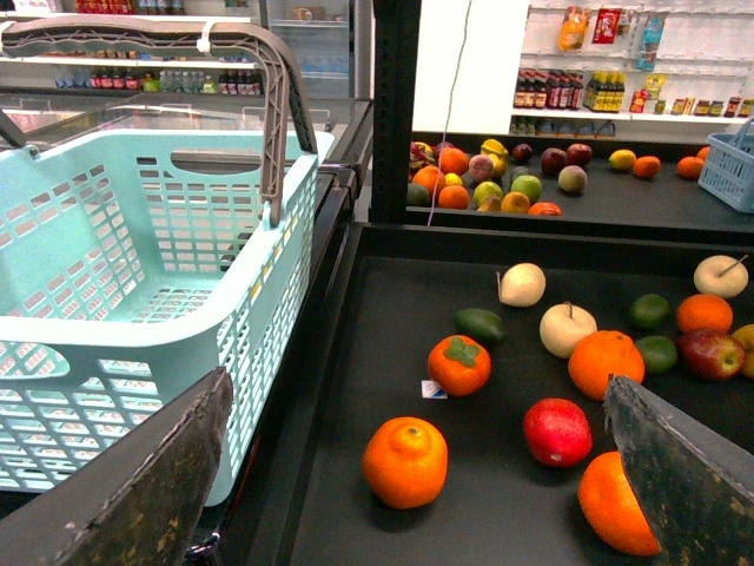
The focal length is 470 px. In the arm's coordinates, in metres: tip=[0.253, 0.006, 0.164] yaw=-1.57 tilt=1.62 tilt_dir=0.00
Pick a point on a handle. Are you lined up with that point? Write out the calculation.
Handle: at (66, 32)
Going straight down, the gripper lands: below the image
Error right in the image ≈ -0.211 m
Error up in the image ≈ 0.266 m
Image right, in the arm's axes = (cos(yaw), sin(yaw)) = (cos(-1.57), sin(-1.57)) = (0.001, -1.000)
Image up, in the arm's axes = (-sin(yaw), cos(yaw)) = (1.000, 0.001)
Move = error right · image right + error up · image up = -0.211 · (0.001, -1.000) + 0.266 · (1.000, 0.001) = (0.266, 0.211) m
Target = tip + move = (0.253, 0.006) + (0.266, 0.211) = (0.519, 0.217) m
Distance to move = √(0.266² + 0.211²) = 0.340 m
Lined up (within 0.02 m)? 0.340 ≥ 0.02, so no
